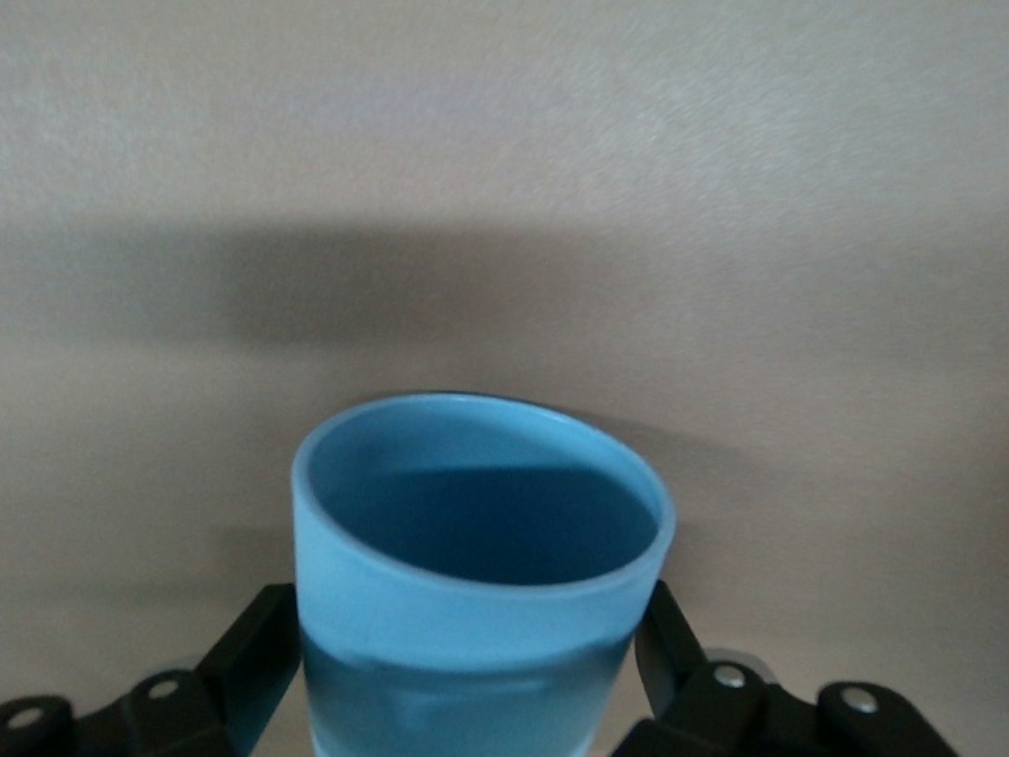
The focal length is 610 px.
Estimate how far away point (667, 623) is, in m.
0.13
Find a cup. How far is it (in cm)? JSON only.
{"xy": [481, 536], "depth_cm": 16.8}
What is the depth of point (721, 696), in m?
0.10
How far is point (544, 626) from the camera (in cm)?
10.6
